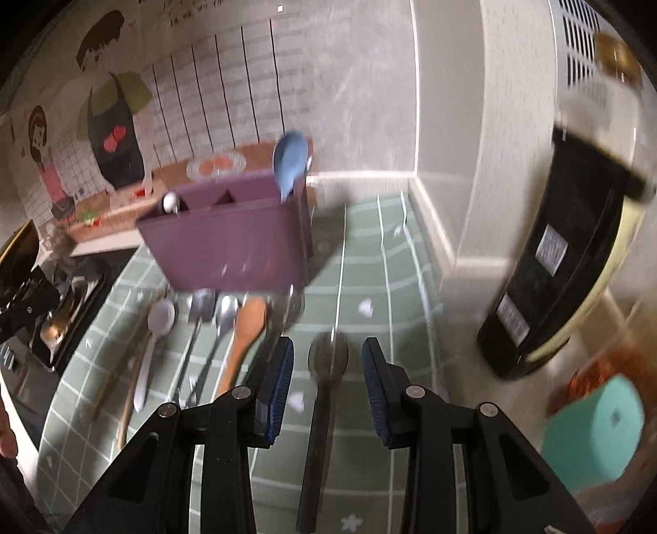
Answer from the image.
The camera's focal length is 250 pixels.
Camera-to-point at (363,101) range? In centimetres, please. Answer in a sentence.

The z-distance from the camera to the point at (363,101) is 27.1 cm.

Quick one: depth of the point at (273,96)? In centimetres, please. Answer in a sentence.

Looking through the camera, the point at (273,96) is about 27.4 cm away.

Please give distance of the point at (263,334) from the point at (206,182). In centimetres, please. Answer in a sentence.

The distance separating the point at (263,334) and the point at (206,182) is roughly 18.9 cm.

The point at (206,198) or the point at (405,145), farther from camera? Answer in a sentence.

Between the point at (206,198) and the point at (405,145), the one lying at greater depth is the point at (405,145).

